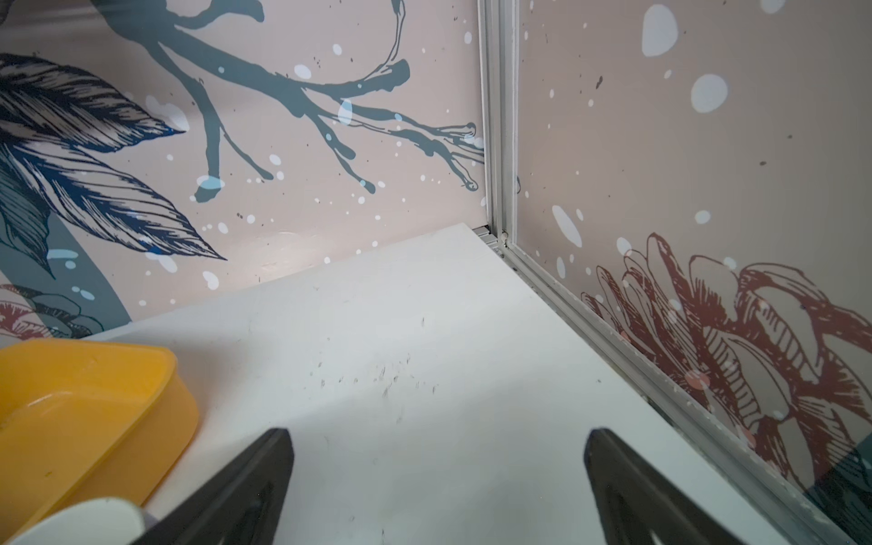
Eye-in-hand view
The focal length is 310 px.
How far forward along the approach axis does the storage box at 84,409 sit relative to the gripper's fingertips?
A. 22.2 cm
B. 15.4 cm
B. 15.4 cm

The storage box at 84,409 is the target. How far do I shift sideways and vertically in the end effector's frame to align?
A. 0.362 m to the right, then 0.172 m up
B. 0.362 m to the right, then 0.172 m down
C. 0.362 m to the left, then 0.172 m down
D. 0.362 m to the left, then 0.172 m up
C. 0.362 m to the left, then 0.172 m down

